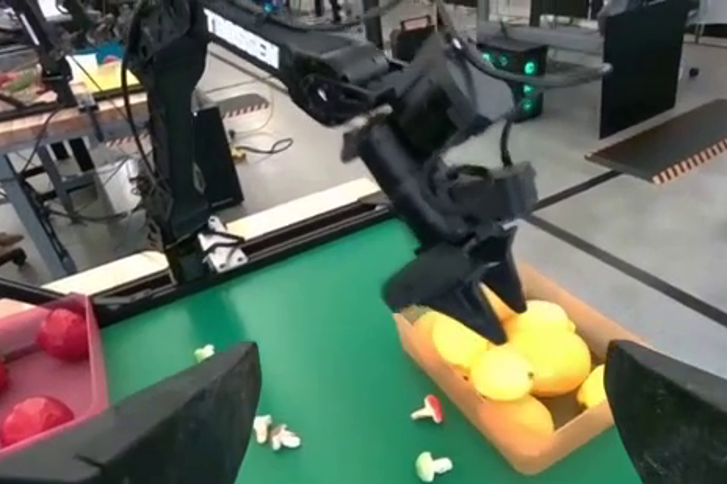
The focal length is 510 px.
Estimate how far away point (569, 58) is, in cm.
363.1
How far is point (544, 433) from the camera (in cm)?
47.7
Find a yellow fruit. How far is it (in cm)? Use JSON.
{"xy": [502, 368], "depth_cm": 49.3}
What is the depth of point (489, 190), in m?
0.395
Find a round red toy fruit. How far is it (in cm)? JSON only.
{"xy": [38, 414], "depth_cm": 54.4}
